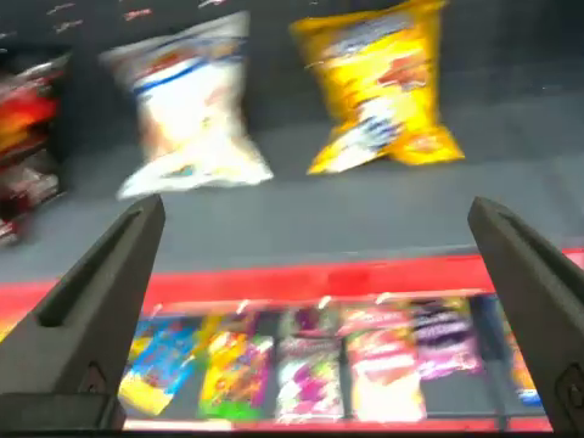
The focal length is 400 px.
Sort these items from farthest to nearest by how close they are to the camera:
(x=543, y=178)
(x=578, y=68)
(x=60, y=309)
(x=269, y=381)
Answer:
(x=269, y=381)
(x=578, y=68)
(x=543, y=178)
(x=60, y=309)

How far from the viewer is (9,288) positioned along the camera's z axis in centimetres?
44.8

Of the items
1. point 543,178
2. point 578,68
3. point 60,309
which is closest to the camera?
point 60,309

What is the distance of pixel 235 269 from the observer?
40.5 centimetres

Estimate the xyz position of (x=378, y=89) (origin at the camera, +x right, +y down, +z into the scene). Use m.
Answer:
(0.098, -0.146, 0.451)

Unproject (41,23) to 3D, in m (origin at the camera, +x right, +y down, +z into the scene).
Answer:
(-0.334, -0.261, 0.526)

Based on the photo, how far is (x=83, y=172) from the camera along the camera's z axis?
61.3cm

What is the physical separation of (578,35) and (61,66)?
2.308 feet

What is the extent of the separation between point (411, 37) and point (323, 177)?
0.629 ft

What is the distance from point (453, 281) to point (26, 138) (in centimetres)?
56.4

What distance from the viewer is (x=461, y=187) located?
45.2 centimetres

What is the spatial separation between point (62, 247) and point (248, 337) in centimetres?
41.3

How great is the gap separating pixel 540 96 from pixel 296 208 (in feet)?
1.324

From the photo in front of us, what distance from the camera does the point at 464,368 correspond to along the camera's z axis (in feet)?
2.272

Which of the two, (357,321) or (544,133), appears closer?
(544,133)

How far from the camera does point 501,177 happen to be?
45.7cm

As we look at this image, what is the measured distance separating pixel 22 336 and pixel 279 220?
0.385 metres

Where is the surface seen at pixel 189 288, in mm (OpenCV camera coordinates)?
(-106, 72, 406)

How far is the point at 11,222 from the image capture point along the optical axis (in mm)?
506

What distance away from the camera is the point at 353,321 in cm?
77.3

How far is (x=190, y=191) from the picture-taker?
0.530 meters

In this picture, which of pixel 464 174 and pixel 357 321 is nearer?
pixel 464 174
